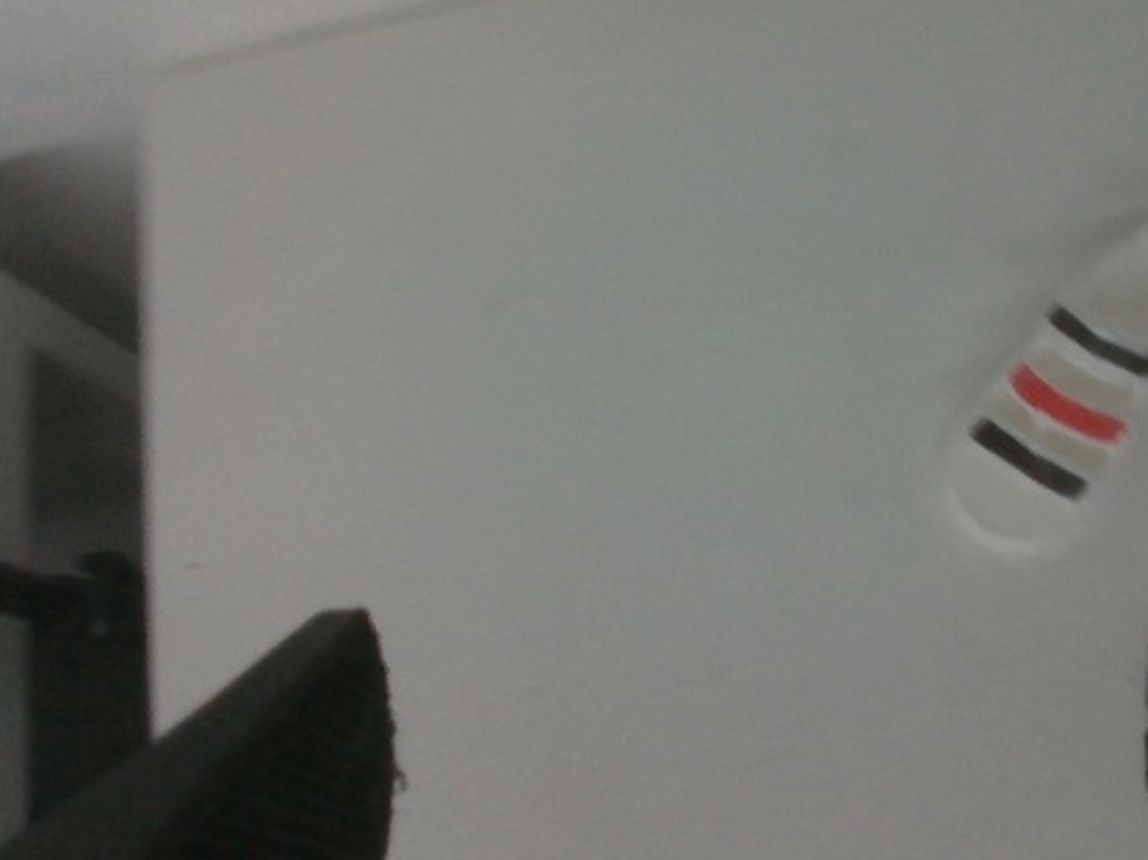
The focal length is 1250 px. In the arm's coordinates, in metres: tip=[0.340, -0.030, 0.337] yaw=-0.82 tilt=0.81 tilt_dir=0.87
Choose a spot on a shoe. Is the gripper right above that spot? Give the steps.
Shoe: pixel (1080, 391)
Going straight down, the gripper lands at: (906, 843)
Offset right in the image ~ 0.073 m
Offset up in the image ~ 0.141 m
Image right, in the arm's axes = (cos(yaw), sin(yaw)) = (cos(-0.82), sin(-0.82)) = (0.682, -0.731)
Image up, in the arm's axes = (-sin(yaw), cos(yaw)) = (0.731, 0.682)
Move = offset right * image right + offset up * image up = 0.073 * (0.682, -0.731) + 0.141 * (0.731, 0.682) = (0.153, 0.043) m
Target = tip + move = (0.340, -0.030) + (0.153, 0.043) = (0.493, 0.013) m
Distance to move = sqrt(0.153**2 + 0.043**2) = 0.159 m
Lined up (within 0.02 m)? 0.159 >= 0.02, so no
